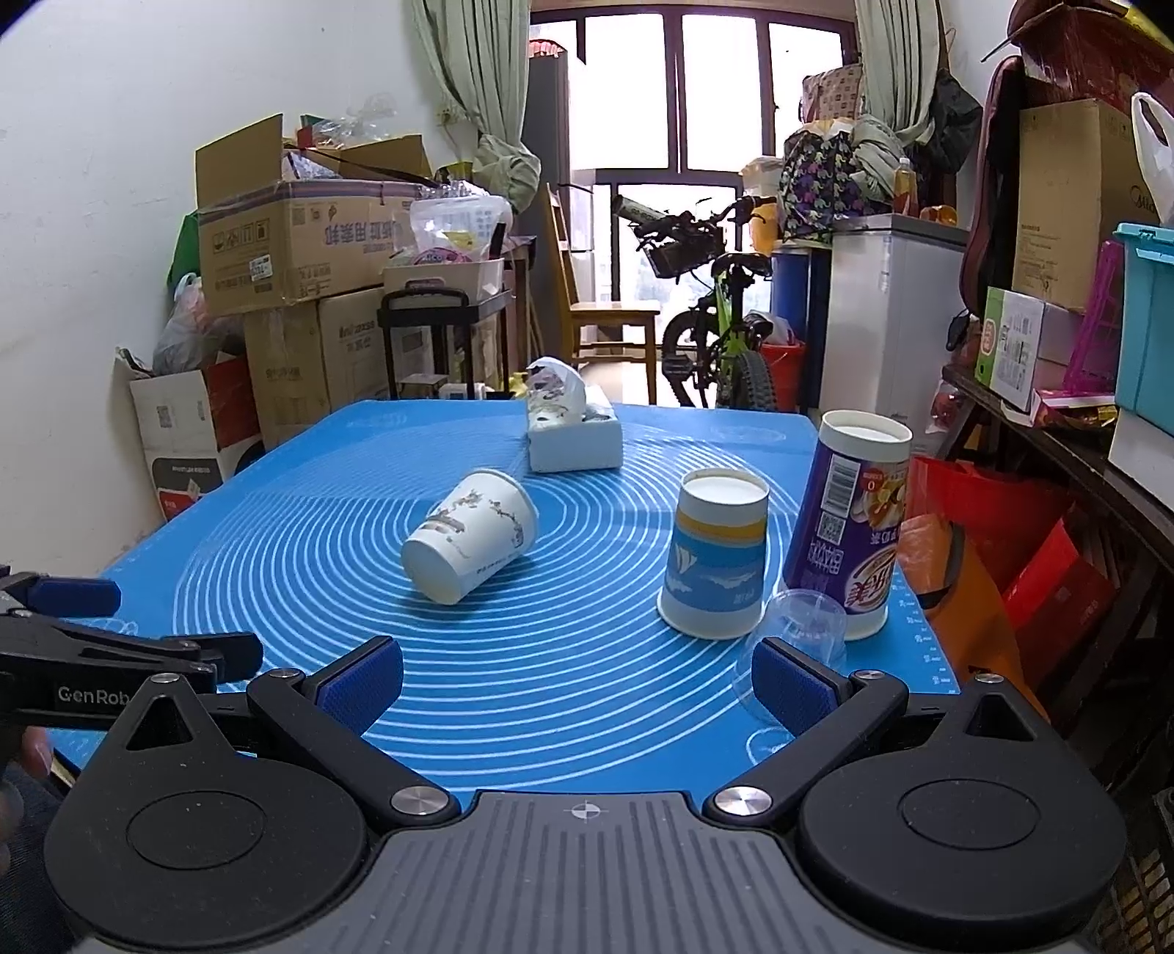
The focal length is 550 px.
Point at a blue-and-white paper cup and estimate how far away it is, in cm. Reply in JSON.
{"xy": [711, 594], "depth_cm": 28.3}
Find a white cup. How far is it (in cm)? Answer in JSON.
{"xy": [486, 521], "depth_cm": 32.3}
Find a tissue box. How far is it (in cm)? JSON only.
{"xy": [588, 445], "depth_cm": 49.1}
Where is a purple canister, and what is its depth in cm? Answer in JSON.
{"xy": [841, 555], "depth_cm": 26.9}
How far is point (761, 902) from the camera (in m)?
0.041
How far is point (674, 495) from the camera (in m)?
0.457
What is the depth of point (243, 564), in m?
0.364
